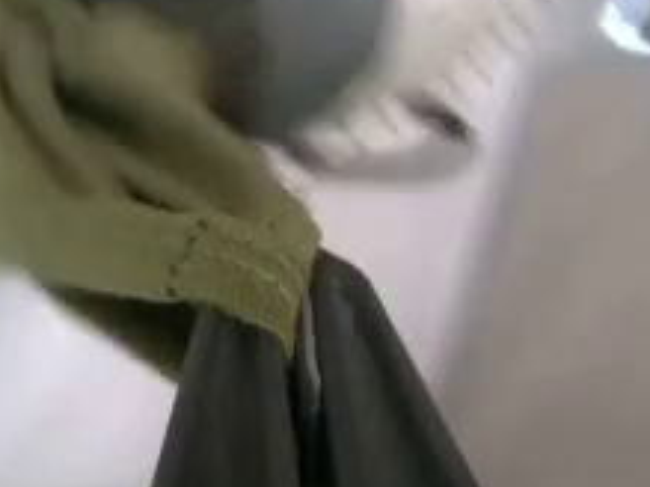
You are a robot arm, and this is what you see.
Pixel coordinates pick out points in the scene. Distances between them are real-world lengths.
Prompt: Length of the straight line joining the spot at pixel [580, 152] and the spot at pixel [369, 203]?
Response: approximately 32 centimetres

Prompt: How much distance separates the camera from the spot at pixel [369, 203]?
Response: approximately 127 centimetres

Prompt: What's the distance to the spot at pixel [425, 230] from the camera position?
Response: approximately 134 centimetres

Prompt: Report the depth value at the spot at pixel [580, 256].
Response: approximately 129 centimetres

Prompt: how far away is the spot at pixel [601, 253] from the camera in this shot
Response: approximately 127 centimetres

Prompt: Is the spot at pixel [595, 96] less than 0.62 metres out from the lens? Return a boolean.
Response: false

